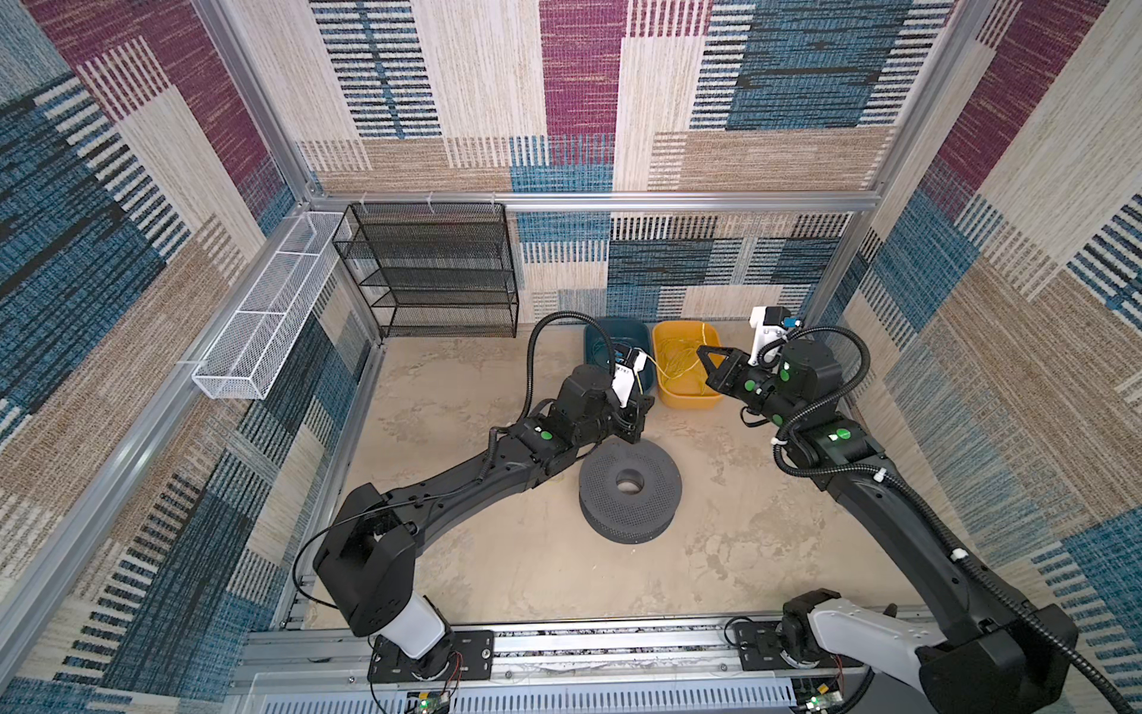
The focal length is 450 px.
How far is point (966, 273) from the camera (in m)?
0.772
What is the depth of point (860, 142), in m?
0.915
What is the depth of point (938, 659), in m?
0.429
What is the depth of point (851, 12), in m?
0.747
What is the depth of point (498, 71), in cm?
79.3
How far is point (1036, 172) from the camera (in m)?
0.652
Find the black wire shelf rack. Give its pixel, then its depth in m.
(420, 269), 1.122 m
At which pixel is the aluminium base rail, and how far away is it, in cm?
(650, 666), 73.3 cm
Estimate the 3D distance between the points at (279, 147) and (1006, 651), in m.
1.227
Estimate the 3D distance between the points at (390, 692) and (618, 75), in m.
1.098
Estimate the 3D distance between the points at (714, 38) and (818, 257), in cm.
59.6
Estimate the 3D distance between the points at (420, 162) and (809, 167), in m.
0.812
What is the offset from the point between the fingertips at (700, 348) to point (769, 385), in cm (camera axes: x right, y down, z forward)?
6.4, 5.8, -11.6
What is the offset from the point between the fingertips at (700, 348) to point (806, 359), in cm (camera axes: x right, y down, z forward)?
7.3, 2.4, -19.9
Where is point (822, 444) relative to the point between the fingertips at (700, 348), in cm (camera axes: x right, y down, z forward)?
8.3, 12.3, -21.8
